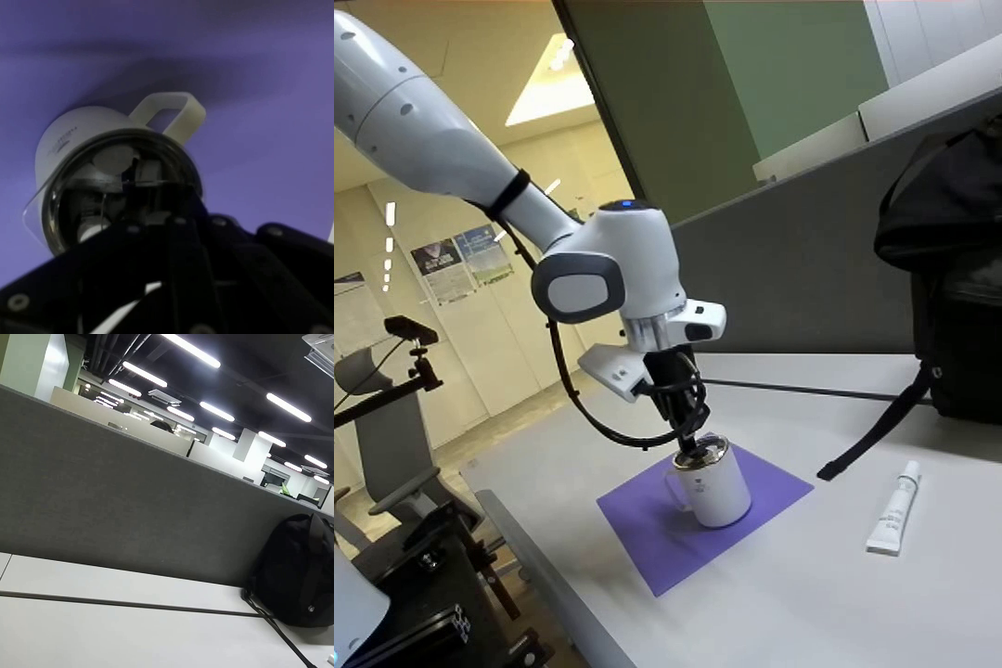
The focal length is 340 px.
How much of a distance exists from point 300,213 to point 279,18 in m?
0.183

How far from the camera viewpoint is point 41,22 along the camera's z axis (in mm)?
217

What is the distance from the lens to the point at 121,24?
238 millimetres

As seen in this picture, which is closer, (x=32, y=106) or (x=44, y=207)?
(x=44, y=207)

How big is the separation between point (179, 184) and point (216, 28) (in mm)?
154

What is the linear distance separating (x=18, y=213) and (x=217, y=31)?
205mm

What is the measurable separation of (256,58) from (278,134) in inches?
2.78

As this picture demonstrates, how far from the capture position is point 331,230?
37.8cm

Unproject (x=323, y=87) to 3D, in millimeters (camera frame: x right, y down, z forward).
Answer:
(135, -70, 320)

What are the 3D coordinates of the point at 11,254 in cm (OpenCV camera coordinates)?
(-12.1, 6.9, 25.3)

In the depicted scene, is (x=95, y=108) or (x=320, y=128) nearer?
(x=95, y=108)

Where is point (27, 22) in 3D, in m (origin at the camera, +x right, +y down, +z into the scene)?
(-0.092, -0.095, 0.214)

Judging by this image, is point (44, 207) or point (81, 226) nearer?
point (44, 207)

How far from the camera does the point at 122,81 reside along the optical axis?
9.81 inches

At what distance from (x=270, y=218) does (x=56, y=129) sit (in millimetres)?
225

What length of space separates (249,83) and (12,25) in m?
0.186

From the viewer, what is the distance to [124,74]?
248 millimetres

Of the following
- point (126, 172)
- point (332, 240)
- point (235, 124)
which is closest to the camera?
point (126, 172)

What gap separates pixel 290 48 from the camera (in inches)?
11.66

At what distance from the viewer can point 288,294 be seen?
0.086 meters

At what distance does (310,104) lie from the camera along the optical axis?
0.320 metres

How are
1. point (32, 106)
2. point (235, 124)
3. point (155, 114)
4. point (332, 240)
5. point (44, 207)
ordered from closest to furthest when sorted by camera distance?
point (44, 207)
point (32, 106)
point (155, 114)
point (235, 124)
point (332, 240)

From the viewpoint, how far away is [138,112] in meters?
0.244
